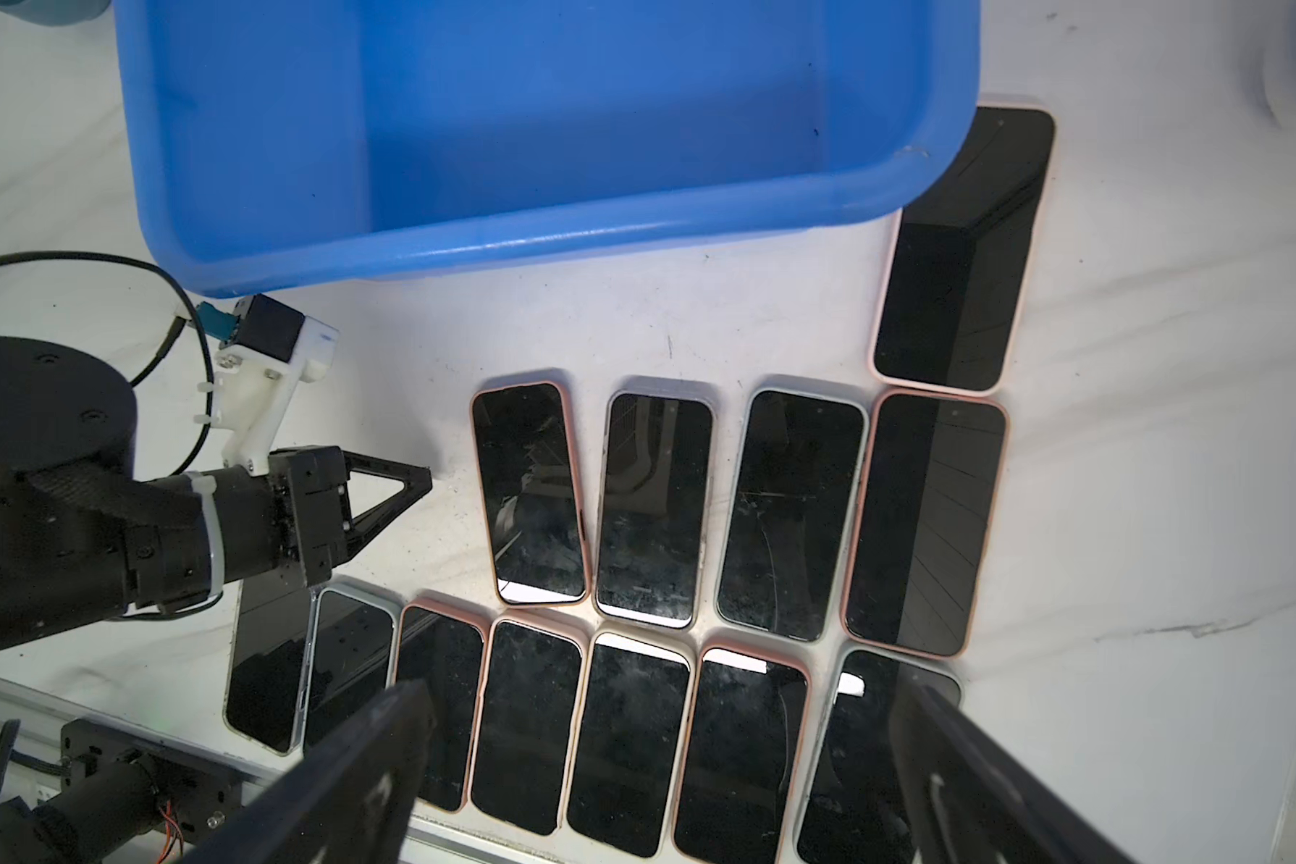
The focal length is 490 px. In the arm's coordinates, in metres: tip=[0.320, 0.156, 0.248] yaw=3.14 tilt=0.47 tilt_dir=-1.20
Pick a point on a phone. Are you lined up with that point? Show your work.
Phone: at (523, 436)
Going straight down, the gripper lands at: (730, 509)
Error right in the image ~ -0.145 m
Error up in the image ~ 0.044 m
Image right, in the arm's axes = (cos(yaw), sin(yaw)) = (cos(3.14), sin(3.14)) = (-1.000, 0.002)
Image up, in the arm's axes = (-sin(yaw), cos(yaw)) = (-0.002, -1.000)
Move = error right * image right + error up * image up = -0.145 * (-1.000, 0.002) + 0.044 * (-0.002, -1.000) = (0.145, -0.044) m
New position = tip + move = (0.320, 0.156) + (0.145, -0.044) = (0.465, 0.112) m
Distance to move = sqrt(0.145**2 + (-0.044)**2) = 0.152 m
Lined up (within 0.02 m)? 0.152 >= 0.02, so no
